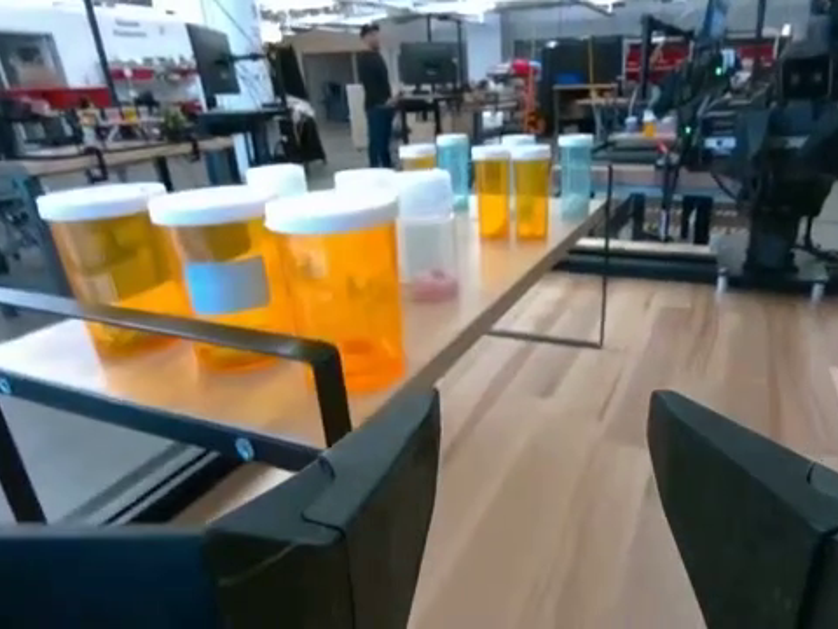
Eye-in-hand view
1. whats the distance to the white cap near (327, 210) from the gripper fingers
The straight-line distance between the gripper tips and the white cap near (327, 210) is 0.110 metres.
